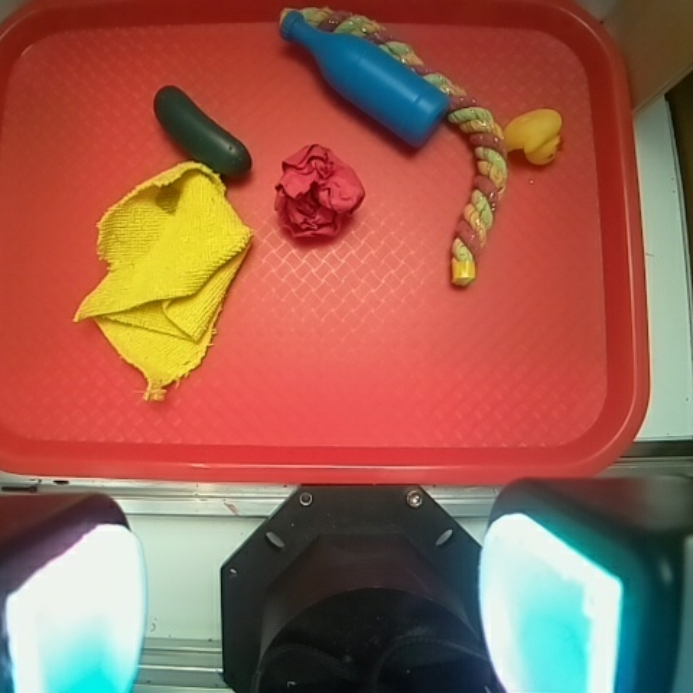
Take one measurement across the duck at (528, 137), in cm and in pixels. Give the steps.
Real size ~ 3.0 cm
Edges: (504, 137), (559, 137)
Size in pixels = 559 - 504 = 55 px
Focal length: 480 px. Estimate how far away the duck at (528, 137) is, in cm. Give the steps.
Depth = focal length * real size / size in pixels = 480 * 3.0 / 55 = 26.2 cm
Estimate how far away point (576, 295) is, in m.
0.27
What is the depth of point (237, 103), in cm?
27.7
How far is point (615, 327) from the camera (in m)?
0.26
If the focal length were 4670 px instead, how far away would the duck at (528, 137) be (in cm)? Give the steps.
Depth = focal length * real size / size in pixels = 4670 * 3.0 / 55 = 254.7 cm
